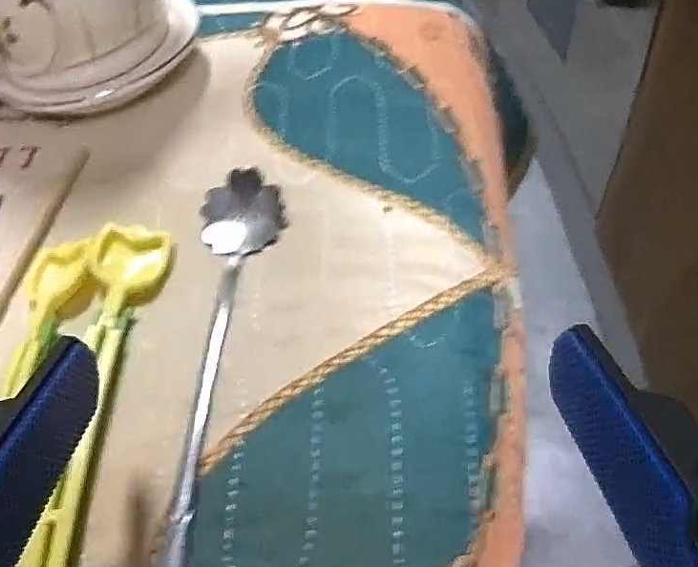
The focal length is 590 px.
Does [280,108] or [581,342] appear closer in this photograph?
[581,342]

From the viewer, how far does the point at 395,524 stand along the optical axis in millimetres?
128

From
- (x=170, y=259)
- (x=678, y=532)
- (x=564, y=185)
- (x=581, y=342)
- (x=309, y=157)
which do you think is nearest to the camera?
(x=678, y=532)

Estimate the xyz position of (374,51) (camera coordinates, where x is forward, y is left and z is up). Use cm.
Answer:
(24.6, -1.2, 10.2)

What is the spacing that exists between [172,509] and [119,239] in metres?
0.090

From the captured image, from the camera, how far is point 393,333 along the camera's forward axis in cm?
15.9

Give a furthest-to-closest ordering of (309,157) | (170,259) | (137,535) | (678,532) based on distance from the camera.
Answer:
1. (309,157)
2. (170,259)
3. (137,535)
4. (678,532)

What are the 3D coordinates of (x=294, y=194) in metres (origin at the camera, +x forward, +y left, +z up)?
(0.194, 0.018, 0.030)

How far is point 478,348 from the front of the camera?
159 millimetres

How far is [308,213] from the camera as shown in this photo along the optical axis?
0.188 metres

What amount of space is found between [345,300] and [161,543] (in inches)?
3.27

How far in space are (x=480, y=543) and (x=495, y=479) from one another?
17mm

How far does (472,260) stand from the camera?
0.177 metres

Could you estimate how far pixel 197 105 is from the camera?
0.757ft

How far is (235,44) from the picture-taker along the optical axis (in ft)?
0.846

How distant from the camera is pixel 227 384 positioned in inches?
5.98

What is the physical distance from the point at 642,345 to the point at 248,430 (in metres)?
0.571

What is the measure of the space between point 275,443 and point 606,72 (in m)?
0.640

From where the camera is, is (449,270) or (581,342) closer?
(581,342)

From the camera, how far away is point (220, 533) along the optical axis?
127 millimetres

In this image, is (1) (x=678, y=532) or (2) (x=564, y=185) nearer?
(1) (x=678, y=532)

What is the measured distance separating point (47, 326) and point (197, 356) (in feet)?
0.157

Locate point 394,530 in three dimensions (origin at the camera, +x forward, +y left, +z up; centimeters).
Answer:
(12.7, -1.1, -5.7)
